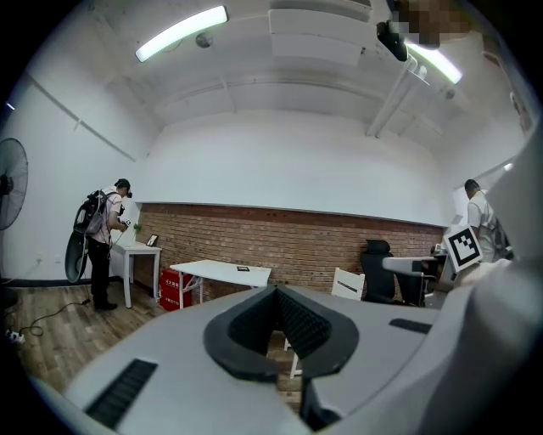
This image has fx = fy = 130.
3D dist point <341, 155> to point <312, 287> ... 167 cm.
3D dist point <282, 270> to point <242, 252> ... 50 cm.
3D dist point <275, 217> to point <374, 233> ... 129 cm.
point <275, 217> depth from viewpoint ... 150 cm.
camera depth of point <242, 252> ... 144 cm.
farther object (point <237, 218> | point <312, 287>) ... Point <237, 218>.
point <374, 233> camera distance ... 139 cm.
